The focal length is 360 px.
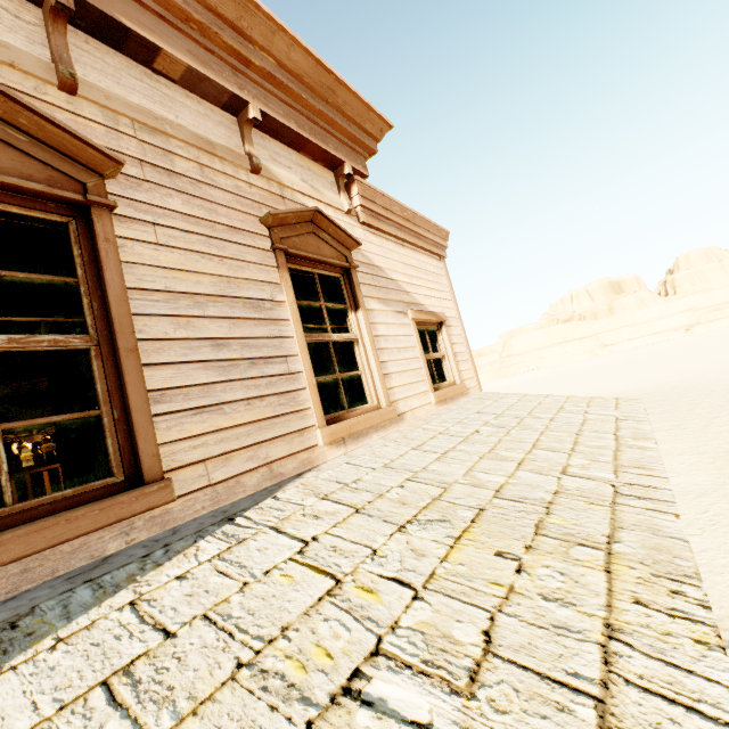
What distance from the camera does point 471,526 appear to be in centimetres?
198

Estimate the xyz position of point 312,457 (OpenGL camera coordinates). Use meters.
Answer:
(-0.44, -0.78, -3.06)

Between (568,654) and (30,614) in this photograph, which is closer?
(568,654)

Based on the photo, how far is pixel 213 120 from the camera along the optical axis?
316 centimetres

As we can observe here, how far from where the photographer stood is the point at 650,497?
2.26m

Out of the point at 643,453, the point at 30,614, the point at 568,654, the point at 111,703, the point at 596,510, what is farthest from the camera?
the point at 643,453

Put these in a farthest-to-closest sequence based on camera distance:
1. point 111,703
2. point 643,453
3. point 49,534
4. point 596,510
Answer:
1. point 643,453
2. point 596,510
3. point 49,534
4. point 111,703

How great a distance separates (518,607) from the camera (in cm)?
137

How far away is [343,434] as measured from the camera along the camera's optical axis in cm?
335

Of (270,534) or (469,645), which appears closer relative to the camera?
(469,645)

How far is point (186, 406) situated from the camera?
91.7 inches

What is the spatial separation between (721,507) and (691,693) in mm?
10435

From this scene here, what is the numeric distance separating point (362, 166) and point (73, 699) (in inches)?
204

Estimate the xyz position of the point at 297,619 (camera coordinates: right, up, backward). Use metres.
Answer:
(-0.25, -0.94, -1.35)

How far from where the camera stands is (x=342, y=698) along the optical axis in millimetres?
1039

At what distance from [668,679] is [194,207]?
348cm

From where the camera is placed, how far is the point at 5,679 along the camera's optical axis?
1136 millimetres

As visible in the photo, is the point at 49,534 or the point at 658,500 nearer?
the point at 49,534

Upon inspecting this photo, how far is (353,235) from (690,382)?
2972 cm

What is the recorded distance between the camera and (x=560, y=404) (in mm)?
5199

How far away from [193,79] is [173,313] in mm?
2023

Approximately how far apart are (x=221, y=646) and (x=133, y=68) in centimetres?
363

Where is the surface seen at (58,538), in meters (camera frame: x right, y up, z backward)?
(-1.39, -0.79, -1.65)
